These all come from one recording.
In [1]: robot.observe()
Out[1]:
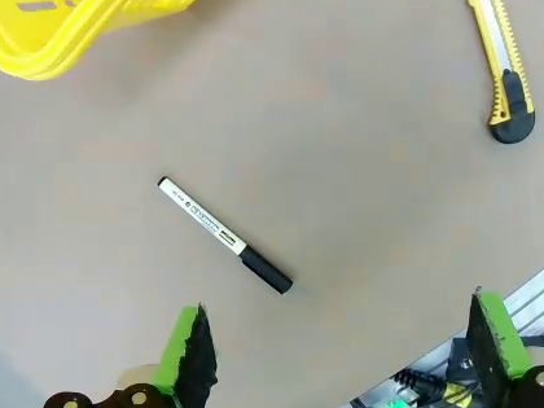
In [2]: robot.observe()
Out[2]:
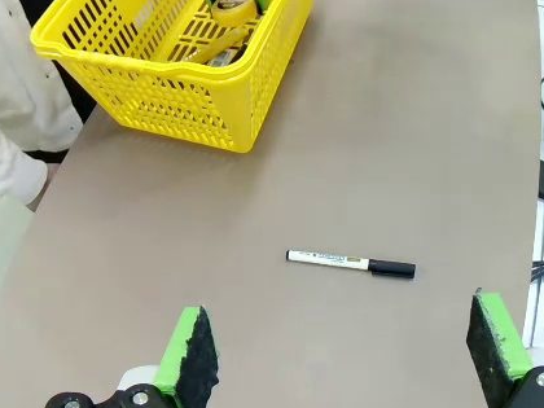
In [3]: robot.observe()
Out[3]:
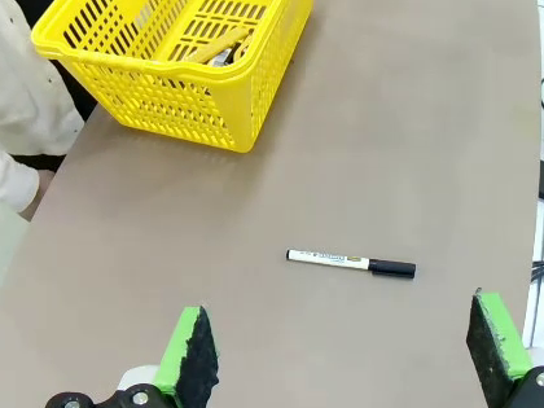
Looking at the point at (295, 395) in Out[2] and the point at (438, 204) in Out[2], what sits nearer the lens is the point at (295, 395) in Out[2].
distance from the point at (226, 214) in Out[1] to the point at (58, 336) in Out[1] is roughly 249 millimetres
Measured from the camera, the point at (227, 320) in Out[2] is 482 millimetres away.
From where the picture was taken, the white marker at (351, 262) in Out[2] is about 490 millimetres away.
